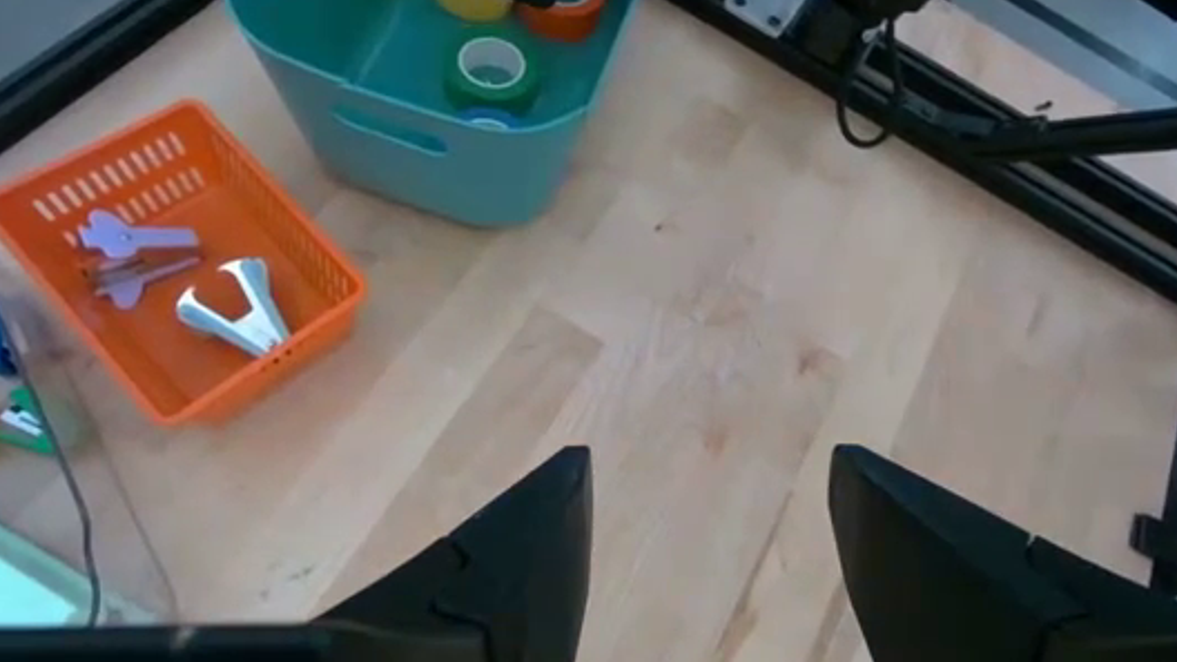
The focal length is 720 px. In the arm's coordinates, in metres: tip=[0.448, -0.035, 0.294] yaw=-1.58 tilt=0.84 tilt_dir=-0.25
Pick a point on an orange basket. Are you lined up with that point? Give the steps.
Orange basket: pixel (56, 192)
Where the gripper would land if lowered vertically: (513, 631)
Offset right in the image ≈ -0.251 m
Offset up in the image ≈ 0.198 m
Image right, in the arm's axes = (cos(yaw), sin(yaw)) = (cos(-1.58), sin(-1.58)) = (-0.009, -1.000)
Image up, in the arm's axes = (-sin(yaw), cos(yaw)) = (1.000, -0.009)
Move = offset right × image right + offset up × image up = -0.251 × (-0.009, -1.000) + 0.198 × (1.000, -0.009) = (0.200, 0.249) m
Goal = tip + move = (0.448, -0.035) + (0.200, 0.249) = (0.648, 0.214) m
Length of the move = √(0.200² + 0.249²) = 0.319 m
Lined up (within 0.02 m)? 0.319 ≥ 0.02, so no
